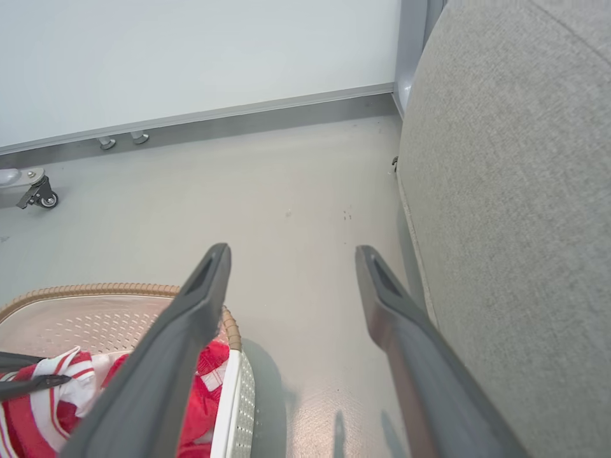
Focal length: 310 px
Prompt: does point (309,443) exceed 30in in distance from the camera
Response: no

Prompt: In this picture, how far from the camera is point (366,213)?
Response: 19.5in

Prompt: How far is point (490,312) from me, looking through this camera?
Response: 6.8in

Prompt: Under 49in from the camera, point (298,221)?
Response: yes

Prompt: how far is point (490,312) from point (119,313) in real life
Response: 13.2in

